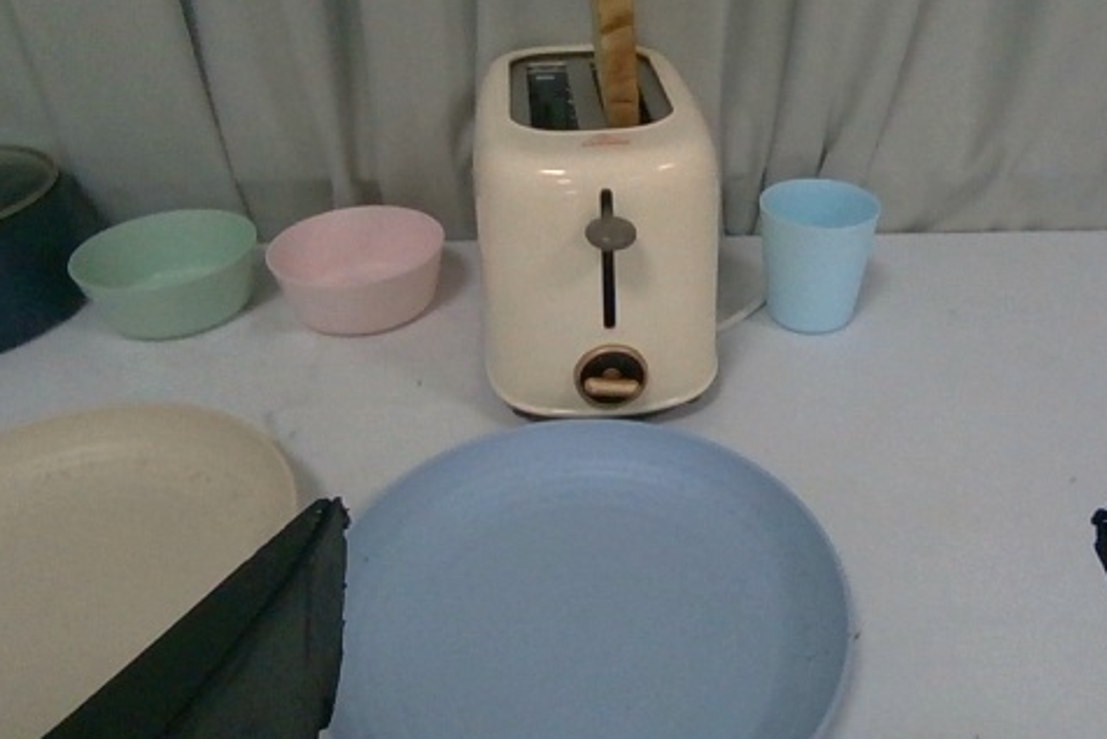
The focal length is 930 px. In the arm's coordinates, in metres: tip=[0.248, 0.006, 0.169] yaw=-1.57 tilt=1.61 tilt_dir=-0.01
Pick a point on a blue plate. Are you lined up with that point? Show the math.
Blue plate: pixel (602, 623)
Where the gripper would land if it went straight down: below the picture
Error right in the picture ≈ -0.015 m
Error up in the picture ≈ 0.212 m
Picture right, in the arm's axes = (cos(yaw), sin(yaw)) = (cos(-1.57), sin(-1.57)) = (0.001, -1.000)
Picture up, in the arm's axes = (-sin(yaw), cos(yaw)) = (1.000, 0.001)
Move = error right * picture right + error up * picture up = -0.015 * (0.001, -1.000) + 0.212 * (1.000, 0.001) = (0.212, 0.015) m
Target = tip + move = (0.248, 0.006) + (0.212, 0.015) = (0.460, 0.021) m
Length of the move = sqrt(0.212^2 + 0.015^2) = 0.213 m
Lined up (within 0.02 m)? 0.213 >= 0.02, so no
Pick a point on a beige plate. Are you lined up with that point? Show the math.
Beige plate: pixel (33, 553)
Where the gripper would land if it went straight down: below the picture
Error right in the picture ≈ -0.285 m
Error up in the picture ≈ 0.251 m
Picture right, in the arm's axes = (cos(yaw), sin(yaw)) = (cos(-1.57), sin(-1.57)) = (0.001, -1.000)
Picture up, in the arm's axes = (-sin(yaw), cos(yaw)) = (1.000, 0.001)
Move = error right * picture right + error up * picture up = -0.285 * (0.001, -1.000) + 0.251 * (1.000, 0.001) = (0.251, 0.285) m
Target = tip + move = (0.248, 0.006) + (0.251, 0.285) = (0.499, 0.291) m
Length of the move = sqrt(0.251^2 + 0.285^2) = 0.380 m
Lined up (within 0.02 m)? 0.380 >= 0.02, so no
